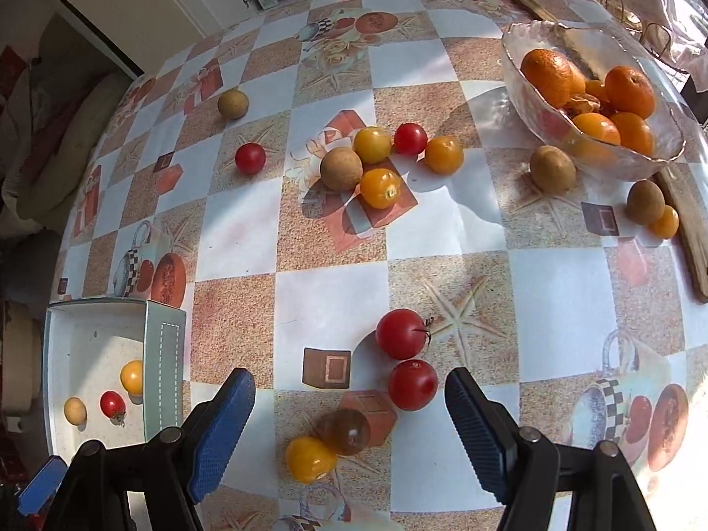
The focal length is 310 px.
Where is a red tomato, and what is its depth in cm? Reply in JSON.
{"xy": [412, 381], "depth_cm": 12.6}
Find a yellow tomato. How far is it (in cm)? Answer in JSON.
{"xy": [443, 149], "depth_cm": 14.3}
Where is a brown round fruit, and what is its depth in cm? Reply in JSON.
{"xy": [341, 165], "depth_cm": 15.3}
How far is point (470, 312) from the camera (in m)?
0.141
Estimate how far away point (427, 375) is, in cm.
12.8
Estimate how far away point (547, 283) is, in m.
0.131
